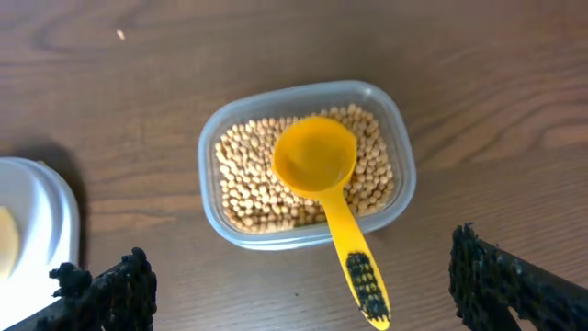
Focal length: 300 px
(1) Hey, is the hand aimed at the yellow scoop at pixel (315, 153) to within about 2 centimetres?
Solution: No.
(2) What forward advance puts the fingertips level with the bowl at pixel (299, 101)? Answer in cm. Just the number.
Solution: 17
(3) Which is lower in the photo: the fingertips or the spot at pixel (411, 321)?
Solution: The spot at pixel (411, 321).
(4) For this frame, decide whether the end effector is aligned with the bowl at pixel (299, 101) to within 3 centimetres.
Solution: Yes.
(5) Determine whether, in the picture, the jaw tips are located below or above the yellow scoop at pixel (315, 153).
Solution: Below.
